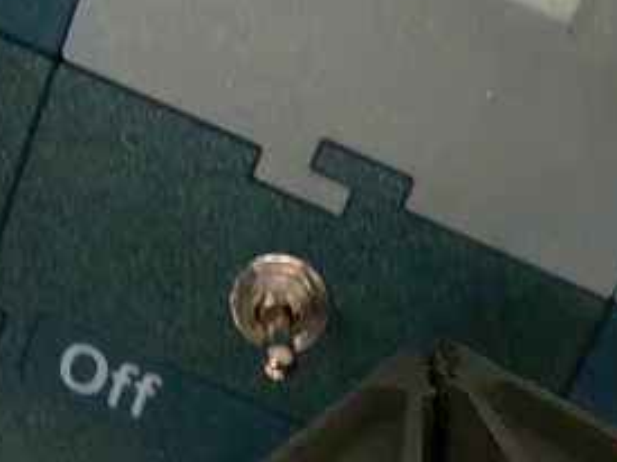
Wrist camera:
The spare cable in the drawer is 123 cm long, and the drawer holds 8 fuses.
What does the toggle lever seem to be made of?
Shiny metal
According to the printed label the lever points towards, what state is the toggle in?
Off
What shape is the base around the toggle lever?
The base around the lever is round.
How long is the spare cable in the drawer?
123 cm
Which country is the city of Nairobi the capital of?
Nairobi is the capital of Kenya.
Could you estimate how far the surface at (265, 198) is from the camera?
15.8 cm.
